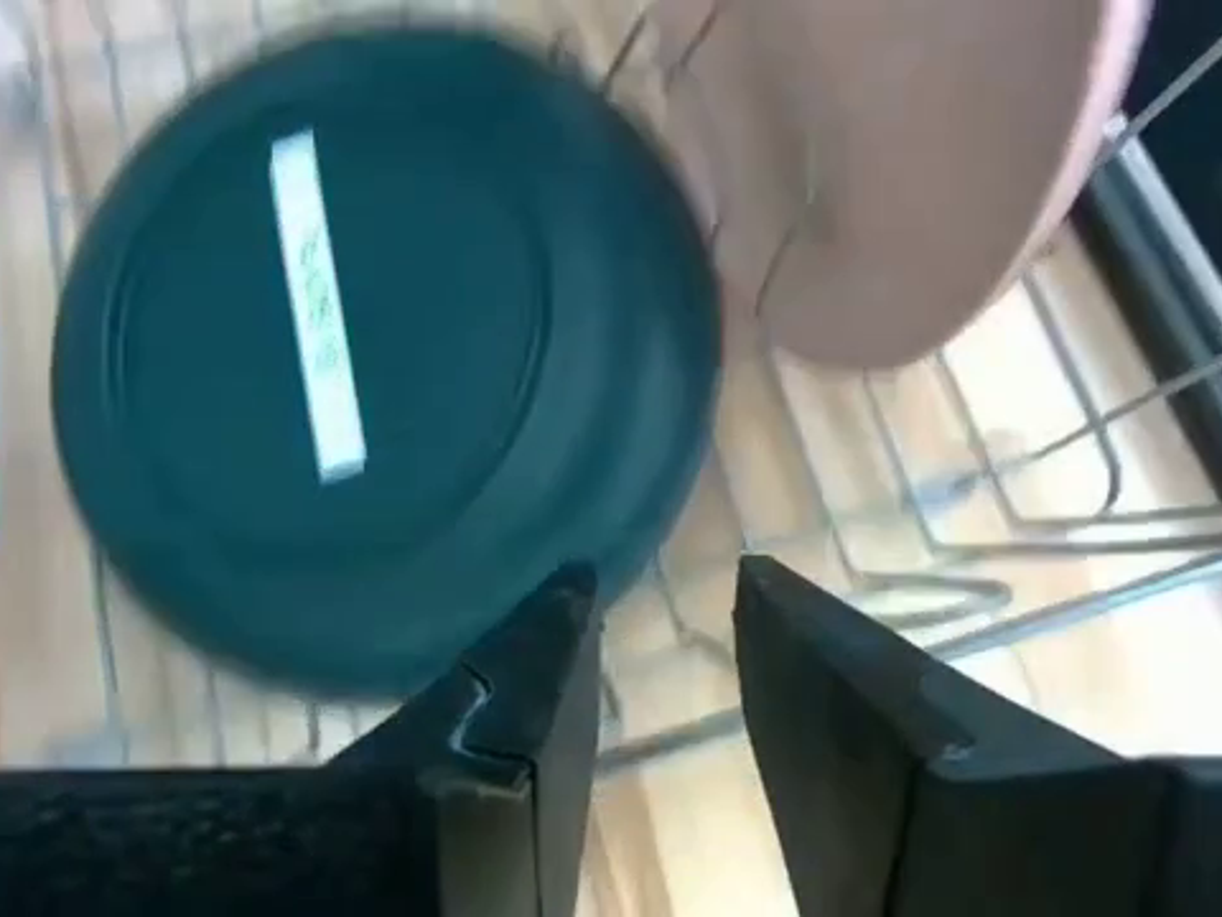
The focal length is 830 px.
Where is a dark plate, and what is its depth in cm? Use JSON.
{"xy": [530, 314], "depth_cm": 19.4}
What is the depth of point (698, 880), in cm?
23.4
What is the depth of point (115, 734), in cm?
24.2
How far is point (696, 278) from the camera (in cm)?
20.7
